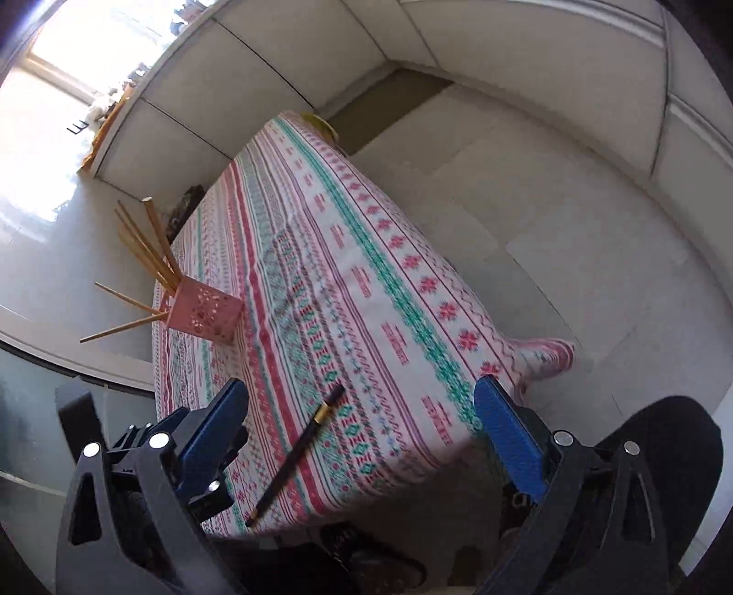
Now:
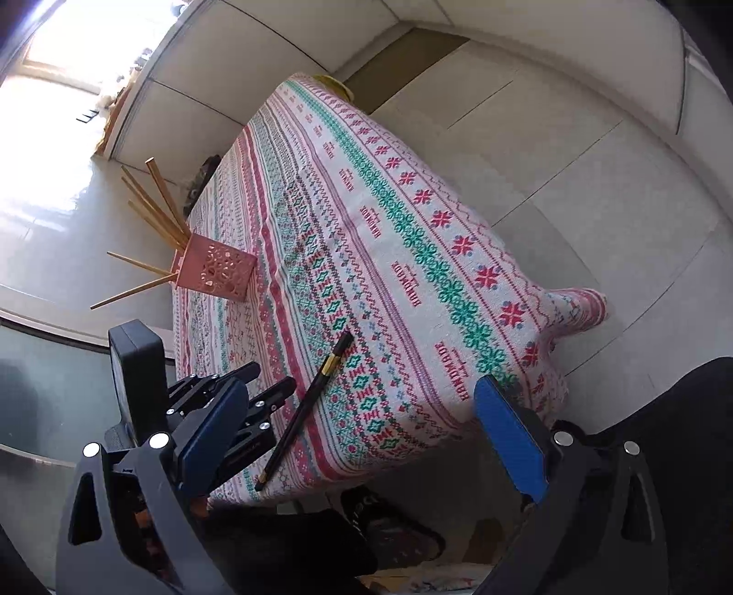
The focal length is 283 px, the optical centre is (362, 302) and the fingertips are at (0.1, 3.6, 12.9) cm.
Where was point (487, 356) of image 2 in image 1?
[468, 408]
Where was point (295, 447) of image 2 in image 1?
[288, 487]
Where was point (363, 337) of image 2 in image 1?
[354, 389]
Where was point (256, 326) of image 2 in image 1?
[244, 370]
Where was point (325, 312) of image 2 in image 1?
[316, 364]
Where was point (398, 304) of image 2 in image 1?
[388, 361]
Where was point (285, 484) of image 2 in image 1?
[277, 521]
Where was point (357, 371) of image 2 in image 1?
[349, 420]
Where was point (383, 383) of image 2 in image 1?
[374, 431]
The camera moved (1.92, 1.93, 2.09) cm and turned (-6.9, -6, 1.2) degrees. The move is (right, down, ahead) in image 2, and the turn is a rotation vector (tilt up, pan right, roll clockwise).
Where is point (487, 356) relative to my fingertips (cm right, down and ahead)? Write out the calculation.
Match in image 1: (468, 408)
Lens distortion: too large to triangulate
Depth ~ 15.9 cm
Right of the camera ~ 7.6 cm
Down from the camera ~ 3.3 cm
From the fingertips = (right, down, depth) - fingertips = (7.6, 3.3, 15.9) - (0.1, 3.6, 12.9) = (7.5, -0.3, 3.0) cm
Would closing now pinch that exact spot? no
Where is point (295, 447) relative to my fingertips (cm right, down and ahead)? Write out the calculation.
Match in image 1: (288, 487)
Lens distortion: too large to triangulate
Depth ~ 24.6 cm
Right of the camera ~ -6.6 cm
Down from the camera ~ 14.3 cm
From the fingertips = (right, down, depth) - fingertips = (-6.6, 14.3, 24.6) - (0.1, 3.6, 12.9) = (-6.7, 10.7, 11.7) cm
Would closing now pinch that exact spot? no
